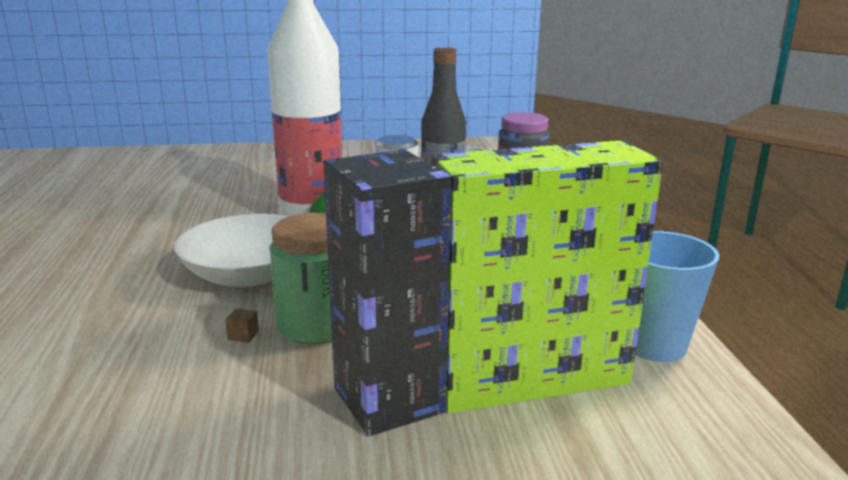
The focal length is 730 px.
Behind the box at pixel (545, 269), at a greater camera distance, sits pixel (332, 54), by 319 mm.
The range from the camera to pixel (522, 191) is 548 mm.
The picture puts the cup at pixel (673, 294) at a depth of 649 mm.
